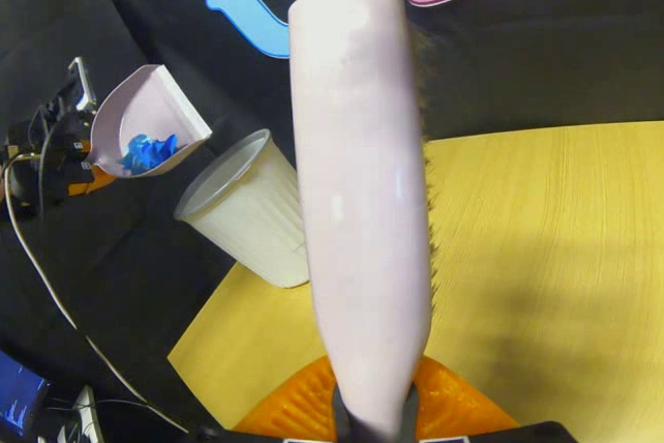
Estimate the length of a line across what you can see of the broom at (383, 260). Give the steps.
True span ≈ 3.6 cm
Edges: (309, 263), (430, 259)
Span in the image = √((430 − 309)² + (263 − 259)²) = 121 px
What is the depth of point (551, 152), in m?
0.461
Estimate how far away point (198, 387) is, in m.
0.427
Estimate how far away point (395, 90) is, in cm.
8.6
